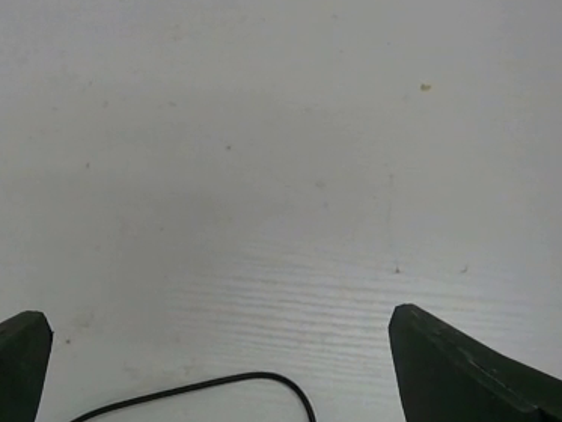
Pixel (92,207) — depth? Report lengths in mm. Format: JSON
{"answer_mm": 346}

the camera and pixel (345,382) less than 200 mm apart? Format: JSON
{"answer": false}

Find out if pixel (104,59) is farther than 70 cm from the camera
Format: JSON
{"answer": false}

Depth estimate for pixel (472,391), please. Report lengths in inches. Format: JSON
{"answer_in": 4}

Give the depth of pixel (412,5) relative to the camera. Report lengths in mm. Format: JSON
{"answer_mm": 400}

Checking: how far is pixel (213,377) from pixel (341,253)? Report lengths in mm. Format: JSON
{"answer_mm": 98}

